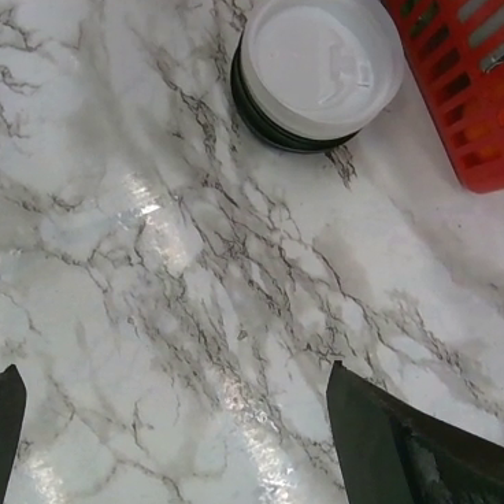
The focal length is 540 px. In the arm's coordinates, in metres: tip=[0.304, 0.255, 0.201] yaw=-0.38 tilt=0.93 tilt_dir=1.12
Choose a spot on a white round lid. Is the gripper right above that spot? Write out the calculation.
White round lid: pixel (321, 51)
Going straight down, the gripper lands at: (159, 363)
Offset right in the image ≈ 0.093 m
Offset up in the image ≈ 0.180 m
Image right, in the arm's axes = (cos(yaw), sin(yaw)) = (cos(-0.38), sin(-0.38)) = (0.929, -0.371)
Image up, in the arm's axes = (-sin(yaw), cos(yaw)) = (0.371, 0.929)
Move = offset right · image right + offset up · image up = 0.093 · (0.929, -0.371) + 0.180 · (0.371, 0.929) = (0.153, 0.133) m
Goal = tip + move = (0.304, 0.255) + (0.153, 0.133) = (0.457, 0.388) m
Length of the move = √(0.153² + 0.133²) = 0.203 m
Lined up (within 0.02 m)? 0.203 ≥ 0.02, so no
